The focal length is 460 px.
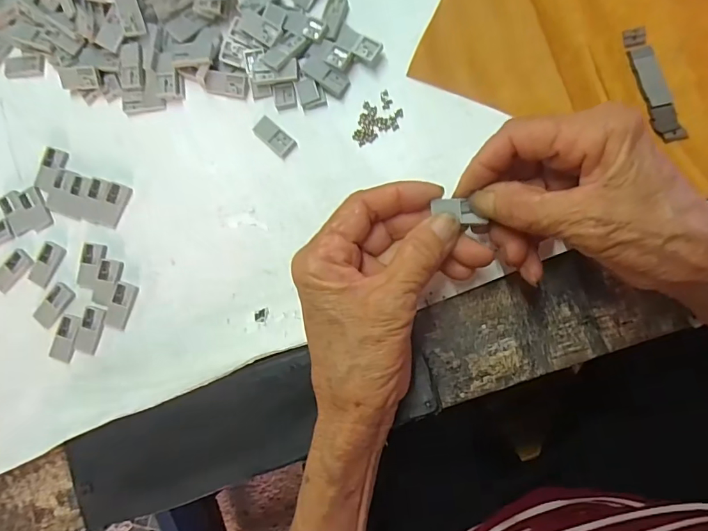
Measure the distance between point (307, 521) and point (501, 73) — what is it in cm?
25.9

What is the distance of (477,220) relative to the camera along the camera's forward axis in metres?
0.22

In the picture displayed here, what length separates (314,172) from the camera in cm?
28.3

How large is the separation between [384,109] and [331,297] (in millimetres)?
135

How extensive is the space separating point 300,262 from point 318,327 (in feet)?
0.10

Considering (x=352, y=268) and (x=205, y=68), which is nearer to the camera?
(x=352, y=268)

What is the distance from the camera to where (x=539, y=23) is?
0.867ft

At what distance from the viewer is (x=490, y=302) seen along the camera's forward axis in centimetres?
25.7

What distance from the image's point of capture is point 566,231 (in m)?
0.18

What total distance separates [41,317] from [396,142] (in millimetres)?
248

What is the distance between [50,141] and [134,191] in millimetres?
73

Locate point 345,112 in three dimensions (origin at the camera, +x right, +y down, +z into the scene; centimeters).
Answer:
(-0.5, -9.5, 28.2)

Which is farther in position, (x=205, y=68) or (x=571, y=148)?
(x=205, y=68)

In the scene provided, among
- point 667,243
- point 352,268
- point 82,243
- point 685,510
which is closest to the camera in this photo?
point 667,243

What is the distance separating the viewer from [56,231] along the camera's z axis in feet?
1.00

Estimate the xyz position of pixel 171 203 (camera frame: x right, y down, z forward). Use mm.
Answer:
(-116, -40, 296)

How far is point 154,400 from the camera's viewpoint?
0.877ft

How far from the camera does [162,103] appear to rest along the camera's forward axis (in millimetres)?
303

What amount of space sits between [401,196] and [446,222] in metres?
0.03

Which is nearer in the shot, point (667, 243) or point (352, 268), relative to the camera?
point (667, 243)

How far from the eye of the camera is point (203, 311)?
281mm

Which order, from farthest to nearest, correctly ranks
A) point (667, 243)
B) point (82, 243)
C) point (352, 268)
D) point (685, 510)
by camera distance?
point (82, 243) → point (685, 510) → point (352, 268) → point (667, 243)

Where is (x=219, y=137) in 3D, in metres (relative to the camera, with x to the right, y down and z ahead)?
(-0.086, -0.082, 0.296)
